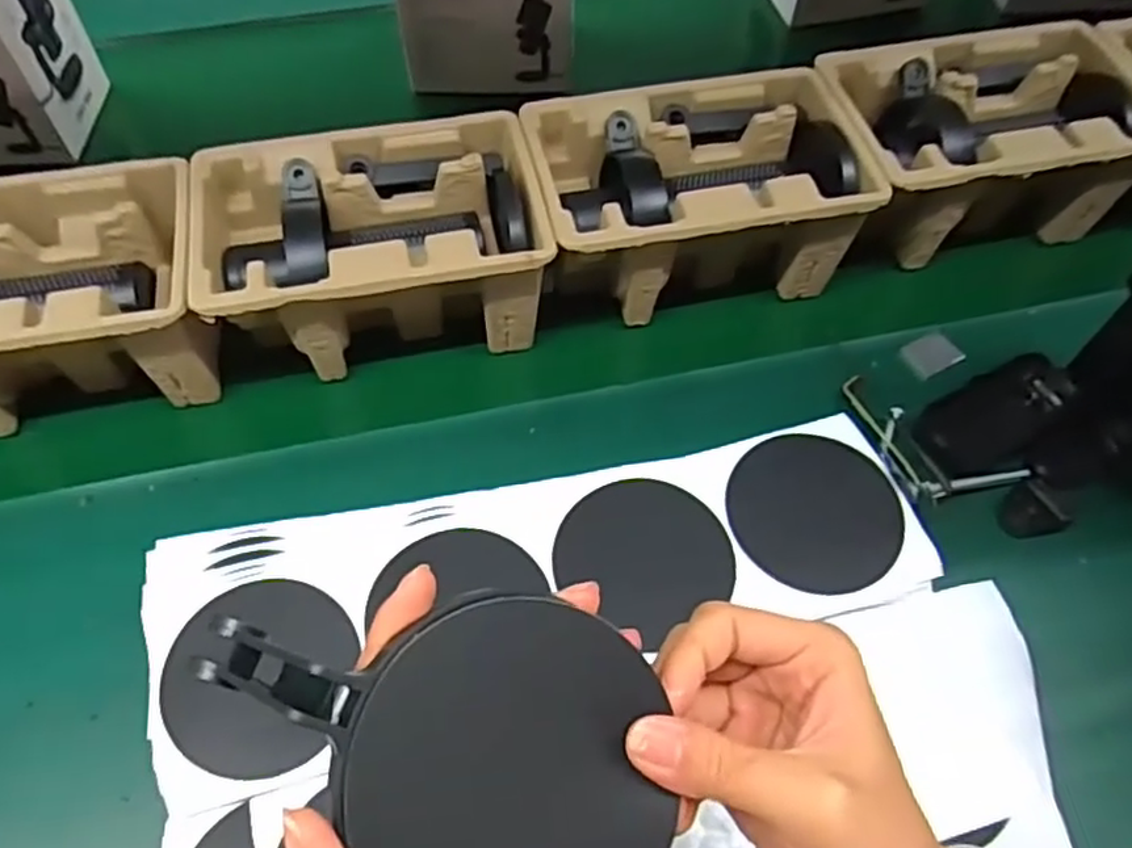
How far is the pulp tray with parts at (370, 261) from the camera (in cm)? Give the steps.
Edge pixels: (188, 247), (556, 247)
Physical size: about 26.0 cm
Size in pixels = 556 - 188 = 368 px
Focal length: about 800 px
Distance from the camera = focal length * physical size / size in pixels = 800 * 26.0 / 368 = 56.5 cm
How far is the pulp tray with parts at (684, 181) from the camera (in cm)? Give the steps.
Edge pixels: (551, 228), (884, 174)
Physical size: about 24.8 cm
Size in pixels = sqrt((884 - 551)^2 + (228 - 174)^2) = 337 px
Distance from the camera = focal length * physical size / size in pixels = 800 * 24.8 / 337 = 58.9 cm
